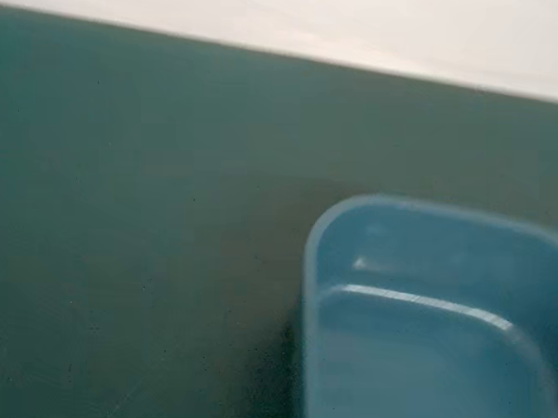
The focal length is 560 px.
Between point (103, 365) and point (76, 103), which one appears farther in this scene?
point (76, 103)

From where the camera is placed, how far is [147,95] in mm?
405

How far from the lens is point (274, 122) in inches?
16.62

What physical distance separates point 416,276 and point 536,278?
57mm

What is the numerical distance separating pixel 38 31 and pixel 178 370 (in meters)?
0.286

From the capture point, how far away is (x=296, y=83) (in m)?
0.457

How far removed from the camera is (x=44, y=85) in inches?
15.11

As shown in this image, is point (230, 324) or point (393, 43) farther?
point (393, 43)

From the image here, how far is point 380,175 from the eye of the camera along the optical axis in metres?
0.418

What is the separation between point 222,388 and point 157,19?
0.300 metres

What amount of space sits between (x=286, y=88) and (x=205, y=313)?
20.4 cm

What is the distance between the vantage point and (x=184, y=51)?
446 mm

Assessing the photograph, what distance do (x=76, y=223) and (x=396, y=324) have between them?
0.191 meters

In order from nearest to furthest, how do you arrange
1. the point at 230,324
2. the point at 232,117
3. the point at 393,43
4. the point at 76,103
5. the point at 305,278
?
the point at 305,278 → the point at 230,324 → the point at 76,103 → the point at 232,117 → the point at 393,43

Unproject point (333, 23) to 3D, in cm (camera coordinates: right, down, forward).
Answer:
(4.1, -14.7, 47.5)

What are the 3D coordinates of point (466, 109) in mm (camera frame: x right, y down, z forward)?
(144, -78, 488)

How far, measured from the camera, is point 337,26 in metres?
0.477

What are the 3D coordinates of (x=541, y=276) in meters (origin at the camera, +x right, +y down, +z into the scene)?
(0.130, 0.030, 0.331)

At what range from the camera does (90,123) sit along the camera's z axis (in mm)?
374

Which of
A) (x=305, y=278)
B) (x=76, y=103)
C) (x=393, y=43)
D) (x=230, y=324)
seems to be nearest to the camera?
(x=305, y=278)

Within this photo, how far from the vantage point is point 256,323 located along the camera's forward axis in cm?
31.9

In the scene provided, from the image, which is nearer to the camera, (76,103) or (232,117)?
(76,103)

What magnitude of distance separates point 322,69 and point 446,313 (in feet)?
0.700
